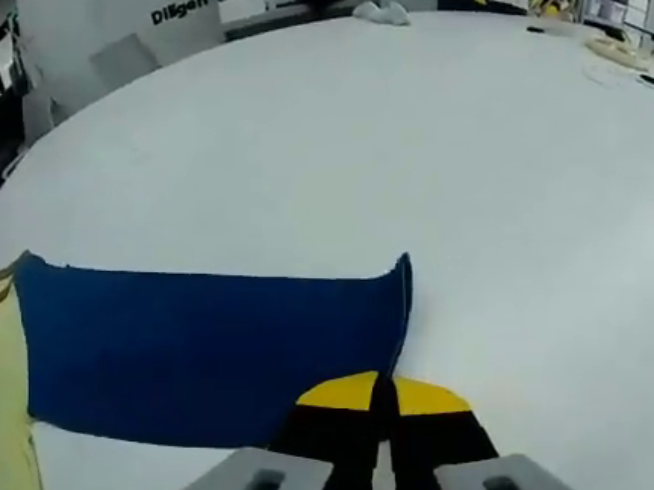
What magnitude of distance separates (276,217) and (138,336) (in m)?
0.110

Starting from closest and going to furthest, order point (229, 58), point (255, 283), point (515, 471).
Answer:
point (515, 471), point (255, 283), point (229, 58)

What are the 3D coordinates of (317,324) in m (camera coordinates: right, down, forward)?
(-0.005, 0.035, 0.137)

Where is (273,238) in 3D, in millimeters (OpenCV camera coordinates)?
(-32, -4, 188)

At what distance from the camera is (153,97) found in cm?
29.0

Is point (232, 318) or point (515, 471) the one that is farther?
point (232, 318)

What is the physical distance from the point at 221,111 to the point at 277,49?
198 mm

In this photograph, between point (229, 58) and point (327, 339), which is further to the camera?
point (229, 58)

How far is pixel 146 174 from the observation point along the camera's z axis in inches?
8.41

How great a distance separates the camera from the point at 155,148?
0.233 metres

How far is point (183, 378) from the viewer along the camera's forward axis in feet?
0.418

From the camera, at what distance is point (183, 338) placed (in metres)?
0.138

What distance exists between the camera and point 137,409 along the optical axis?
118 millimetres

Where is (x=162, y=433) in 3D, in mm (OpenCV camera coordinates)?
(-78, 85, 113)

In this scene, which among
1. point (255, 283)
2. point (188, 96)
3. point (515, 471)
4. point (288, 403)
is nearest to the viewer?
point (515, 471)

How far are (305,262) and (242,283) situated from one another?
0.133 ft

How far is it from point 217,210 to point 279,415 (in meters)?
0.131

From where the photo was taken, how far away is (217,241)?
183 millimetres

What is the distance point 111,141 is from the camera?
0.238m

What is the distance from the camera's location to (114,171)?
0.215 metres

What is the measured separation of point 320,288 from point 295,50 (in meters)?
0.386

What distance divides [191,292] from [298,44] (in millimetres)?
416

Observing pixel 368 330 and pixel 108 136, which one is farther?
pixel 108 136
